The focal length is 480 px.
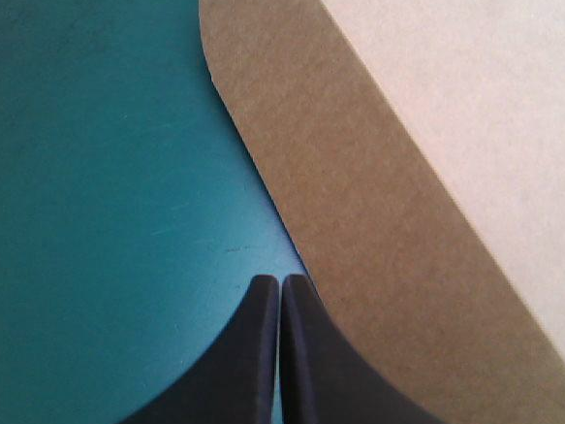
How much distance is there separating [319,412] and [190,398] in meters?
0.02

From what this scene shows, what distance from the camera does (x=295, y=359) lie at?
85 mm

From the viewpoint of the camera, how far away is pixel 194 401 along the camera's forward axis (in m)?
0.07

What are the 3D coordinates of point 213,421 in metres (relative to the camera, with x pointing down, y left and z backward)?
(0.027, 0.009, -0.063)

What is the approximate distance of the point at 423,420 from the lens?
66 mm

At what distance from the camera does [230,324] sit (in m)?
0.09

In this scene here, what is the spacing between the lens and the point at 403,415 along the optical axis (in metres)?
0.07

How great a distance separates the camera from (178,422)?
6.3 centimetres

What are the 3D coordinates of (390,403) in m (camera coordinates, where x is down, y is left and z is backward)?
(0.027, -0.015, -0.071)

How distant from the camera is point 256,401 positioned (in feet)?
0.23

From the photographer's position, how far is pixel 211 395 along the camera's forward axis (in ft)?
0.23

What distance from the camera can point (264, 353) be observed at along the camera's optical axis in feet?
0.28

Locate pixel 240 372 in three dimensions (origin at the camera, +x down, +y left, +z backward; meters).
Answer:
(0.025, 0.007, -0.078)
